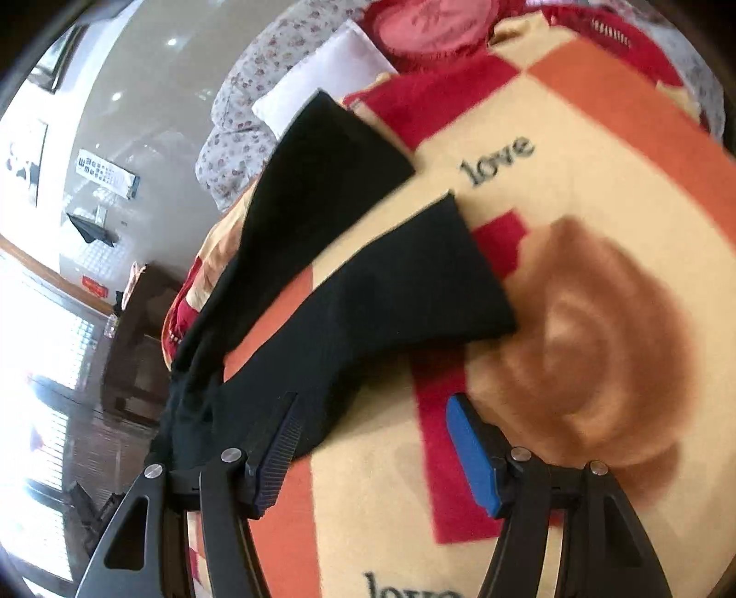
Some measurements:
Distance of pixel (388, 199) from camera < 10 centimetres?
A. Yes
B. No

B

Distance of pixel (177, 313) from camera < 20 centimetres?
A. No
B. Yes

A

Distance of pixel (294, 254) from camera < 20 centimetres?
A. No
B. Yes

A

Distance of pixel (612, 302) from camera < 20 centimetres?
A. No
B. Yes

B

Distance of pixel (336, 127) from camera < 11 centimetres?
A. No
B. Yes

A

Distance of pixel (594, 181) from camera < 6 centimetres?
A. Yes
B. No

B

